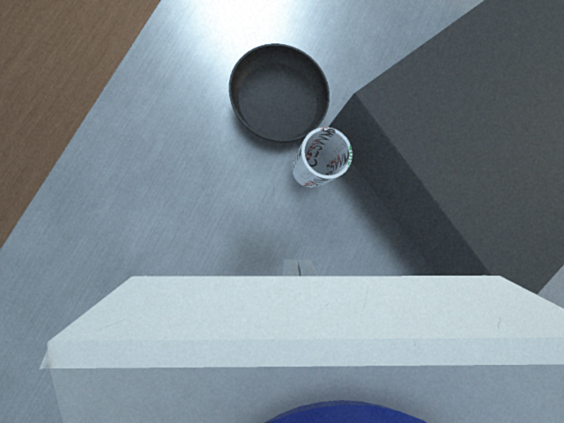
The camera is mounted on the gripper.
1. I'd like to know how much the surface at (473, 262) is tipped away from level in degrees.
89
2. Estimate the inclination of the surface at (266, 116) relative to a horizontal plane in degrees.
0
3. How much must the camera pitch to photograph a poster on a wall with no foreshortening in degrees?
81
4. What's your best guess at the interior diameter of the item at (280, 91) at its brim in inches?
3.3
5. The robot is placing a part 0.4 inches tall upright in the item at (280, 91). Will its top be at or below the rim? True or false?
True
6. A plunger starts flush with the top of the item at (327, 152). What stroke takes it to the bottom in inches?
1.7
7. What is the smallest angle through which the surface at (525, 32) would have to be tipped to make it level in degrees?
0
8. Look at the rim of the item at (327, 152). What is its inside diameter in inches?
1.3
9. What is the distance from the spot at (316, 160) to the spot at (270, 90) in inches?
3.0
